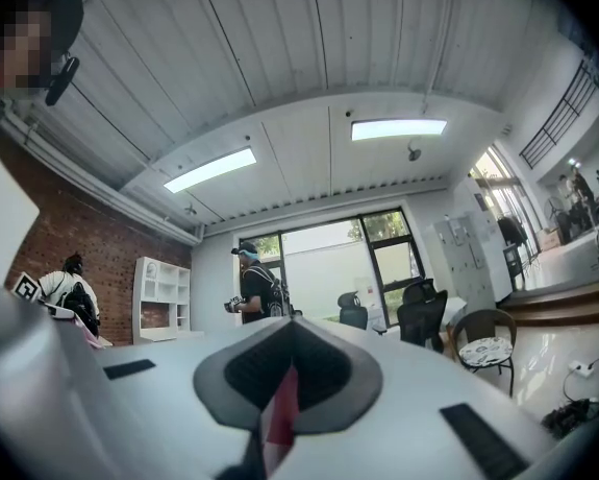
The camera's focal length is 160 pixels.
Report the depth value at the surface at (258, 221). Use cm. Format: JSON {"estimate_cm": 308}
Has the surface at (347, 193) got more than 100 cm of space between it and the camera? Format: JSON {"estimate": true}
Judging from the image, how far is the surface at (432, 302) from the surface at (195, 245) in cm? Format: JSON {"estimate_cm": 416}
